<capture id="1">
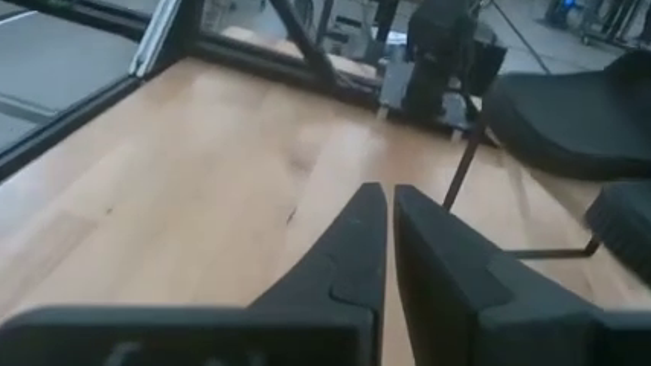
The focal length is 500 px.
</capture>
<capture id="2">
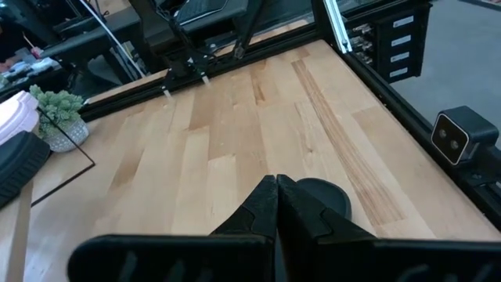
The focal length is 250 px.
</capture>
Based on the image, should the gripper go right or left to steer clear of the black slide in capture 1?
Left.

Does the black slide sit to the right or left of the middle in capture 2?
Left.

